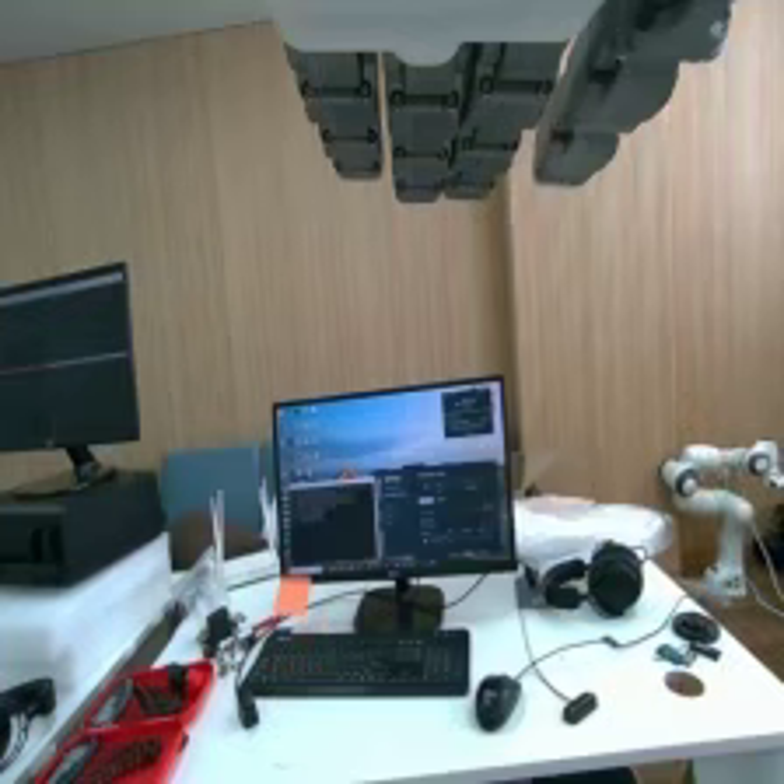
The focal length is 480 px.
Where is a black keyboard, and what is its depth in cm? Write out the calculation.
Pixel: (288, 666)
Endpoints: (257, 663), (467, 663)
Size in the image = 467 − 257 = 210 px
Actual size ≈ 43.2 cm
Depth = focal length × actual size ÷ size in the image = 480 × 43.2 ÷ 210 = 98.7 cm
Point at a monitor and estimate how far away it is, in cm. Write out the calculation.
Pixel: (397, 484)
Endpoints: (279, 498), (509, 479)
Size in the image = √((509 − 279)² + (498 − 479)²) = 231 px
Actual size ≈ 53.8 cm
Depth = focal length × actual size ÷ size in the image = 480 × 53.8 ÷ 231 = 111.8 cm
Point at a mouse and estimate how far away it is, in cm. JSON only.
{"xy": [495, 694], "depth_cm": 80.1}
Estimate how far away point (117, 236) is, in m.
2.882
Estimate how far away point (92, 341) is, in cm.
116.6
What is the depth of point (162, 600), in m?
1.315
